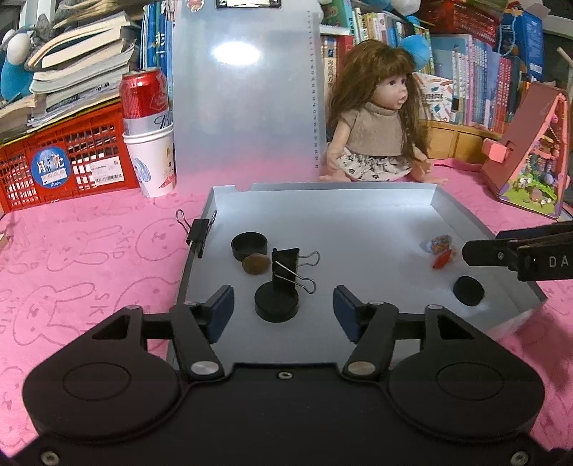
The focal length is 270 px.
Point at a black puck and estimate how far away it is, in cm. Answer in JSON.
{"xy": [275, 300], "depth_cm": 19.3}
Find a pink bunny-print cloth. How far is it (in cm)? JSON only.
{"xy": [84, 257], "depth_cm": 23.8}
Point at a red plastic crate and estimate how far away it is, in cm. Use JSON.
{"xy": [88, 138], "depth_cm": 32.6}
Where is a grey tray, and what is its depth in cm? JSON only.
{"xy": [369, 232], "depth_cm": 28.1}
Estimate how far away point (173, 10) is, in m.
0.277
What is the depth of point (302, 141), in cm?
37.7
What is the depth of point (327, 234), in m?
0.276
